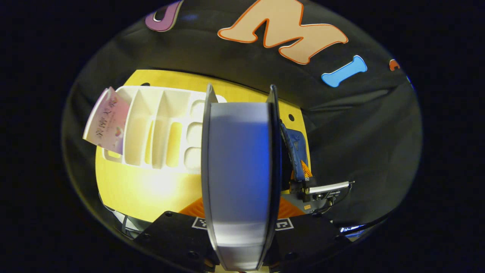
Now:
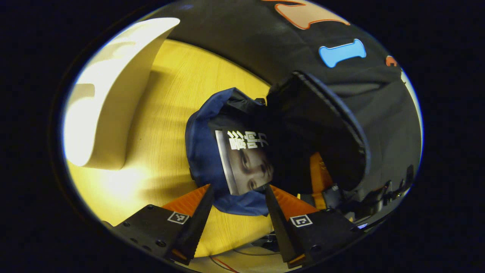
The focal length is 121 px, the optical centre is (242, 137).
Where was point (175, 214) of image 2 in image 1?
on the gripper
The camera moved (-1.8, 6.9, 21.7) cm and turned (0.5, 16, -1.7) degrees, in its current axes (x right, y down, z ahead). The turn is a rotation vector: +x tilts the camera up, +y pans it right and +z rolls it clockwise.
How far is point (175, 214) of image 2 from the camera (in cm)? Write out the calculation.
Match in image 1: it moves with the camera, so can't triangulate
Depth ≈ 6.5 cm
